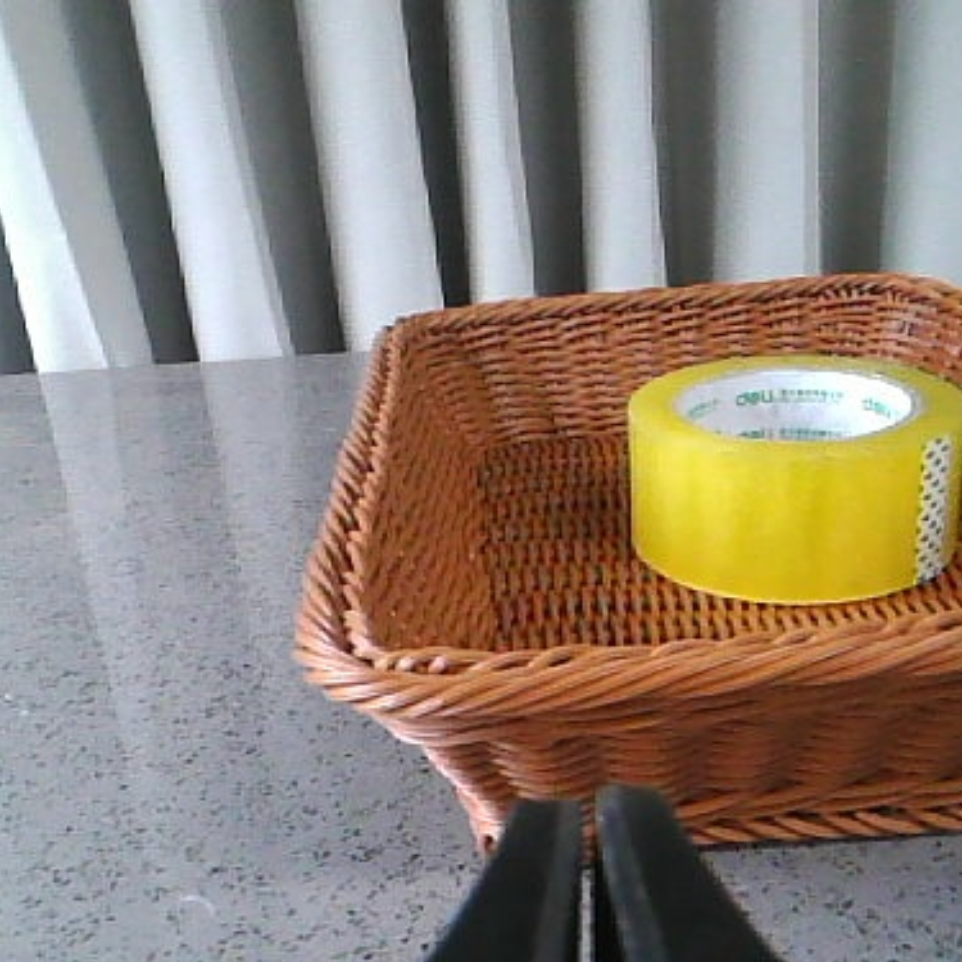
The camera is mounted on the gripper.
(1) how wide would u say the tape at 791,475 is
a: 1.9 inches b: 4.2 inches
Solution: b
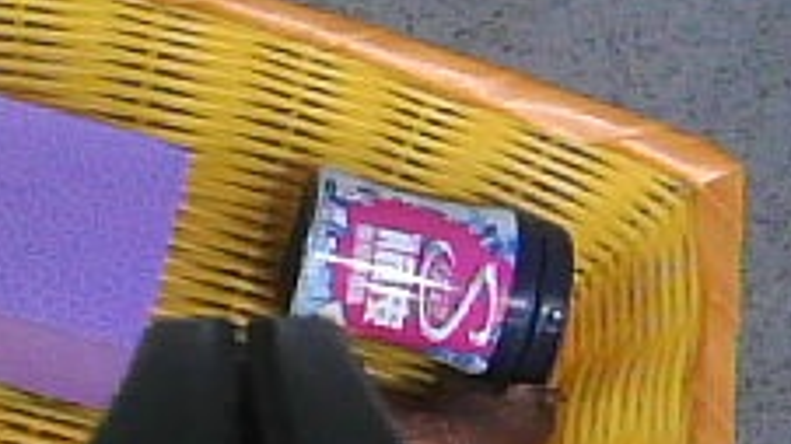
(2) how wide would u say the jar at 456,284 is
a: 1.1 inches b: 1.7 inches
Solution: b
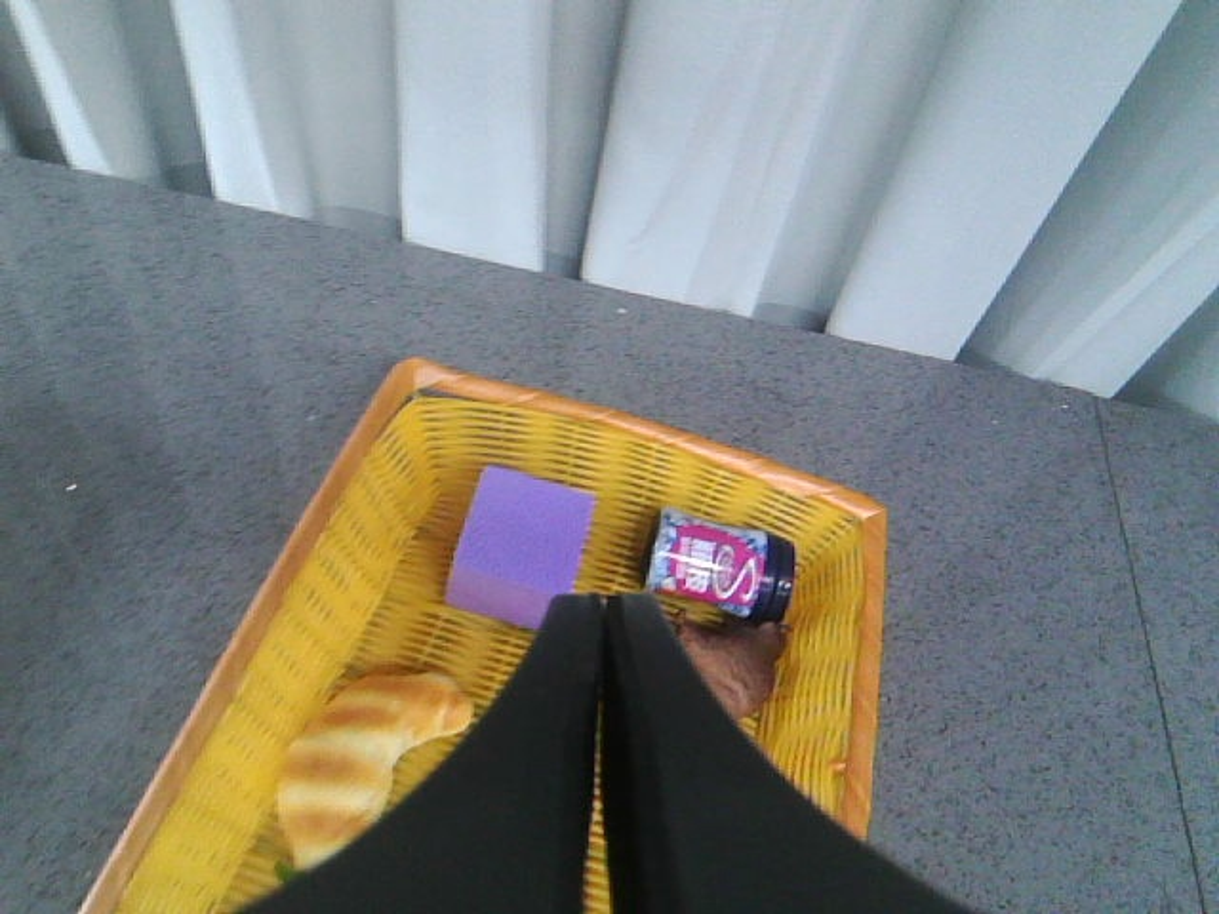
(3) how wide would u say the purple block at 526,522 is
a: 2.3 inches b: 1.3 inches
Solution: a
